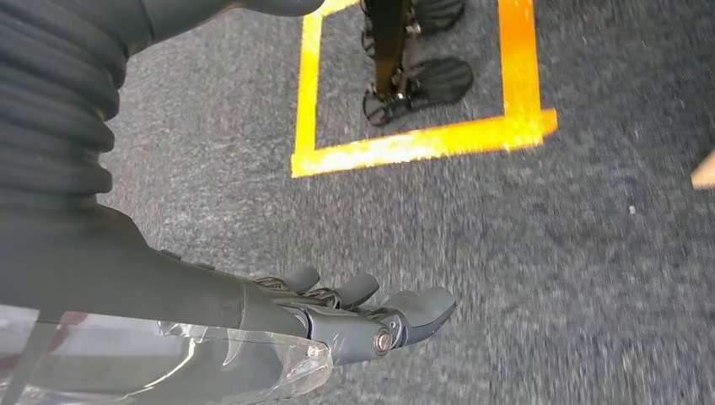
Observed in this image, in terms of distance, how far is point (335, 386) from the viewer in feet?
2.410

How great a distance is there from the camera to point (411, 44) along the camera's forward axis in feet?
2.642

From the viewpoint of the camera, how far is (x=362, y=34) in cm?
89.8

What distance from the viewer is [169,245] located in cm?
113.6
